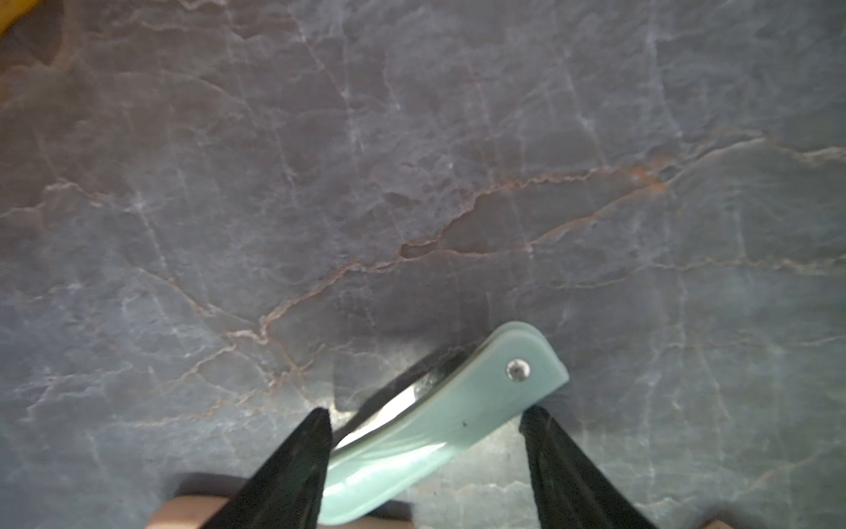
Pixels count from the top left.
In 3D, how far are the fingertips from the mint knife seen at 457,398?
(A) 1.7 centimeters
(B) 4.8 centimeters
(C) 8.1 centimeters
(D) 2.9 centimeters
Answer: A
